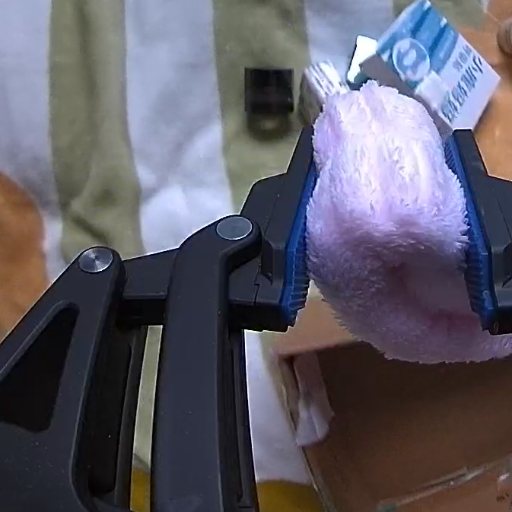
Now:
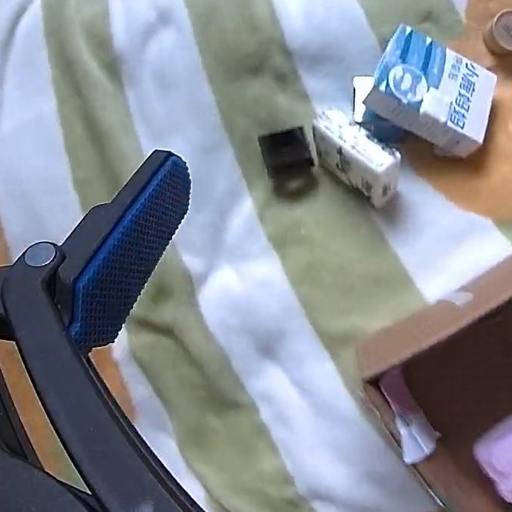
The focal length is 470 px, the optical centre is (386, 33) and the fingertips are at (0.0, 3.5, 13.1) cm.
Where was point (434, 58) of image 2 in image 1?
[444, 41]
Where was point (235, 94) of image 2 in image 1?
[235, 18]
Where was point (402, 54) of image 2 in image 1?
[414, 28]
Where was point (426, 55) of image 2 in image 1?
[437, 36]
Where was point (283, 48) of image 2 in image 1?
out of view
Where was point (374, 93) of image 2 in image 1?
[374, 59]
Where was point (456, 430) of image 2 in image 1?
[347, 427]
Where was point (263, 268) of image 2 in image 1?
[213, 200]
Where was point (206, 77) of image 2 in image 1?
out of view
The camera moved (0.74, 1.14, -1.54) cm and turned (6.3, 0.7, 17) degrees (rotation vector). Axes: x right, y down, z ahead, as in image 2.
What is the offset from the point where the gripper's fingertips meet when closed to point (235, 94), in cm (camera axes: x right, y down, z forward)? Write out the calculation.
Same point in image 1: (235, 18)
Lens distortion: too large to triangulate
Depth ≈ 35.3 cm
Right of the camera ≈ -11.8 cm
Down from the camera ≈ 4.8 cm
From the fingertips = (right, down, depth) − fingertips = (-11.8, 4.8, 35.3) − (0.0, 3.5, 13.1) = (-11.8, 1.3, 22.2) cm
Between the fingers? no
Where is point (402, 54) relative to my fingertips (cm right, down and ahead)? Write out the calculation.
Same point in image 1: (414, 28)
Lens distortion: small
Without the rotation = (414, 28) rotated by (-6.3, -0.7, -17) degrees = (413, 72)
Shift in y = 72 − 54 = 18 px
Pixels from centre = 72 − 33 = 39 px
Depth = (focal length × move down − pixels from centre × move ahead) / shift = (470 × 1.14 − 39 × (-1.54)) / 18 = (535.8 − (-60.06)) / 18 = 595.86 / 18 = 33.1 cm
Right of the camera = (x − centre x) × depth / focal length = (402 − 386) × 33.1 / 470 = 1.1 cm
Down from the camera = (y − centre y) × depth / focal length = (54 − 33) × 33.1 / 470 = 1.5 cm
From the fingertips = (right, down, depth) − fingertips = (1.1, 1.5, 33.1) − (0.0, 3.5, 13.1) = (1.1, -2.0, 20.0) cm
Between the fingers? no
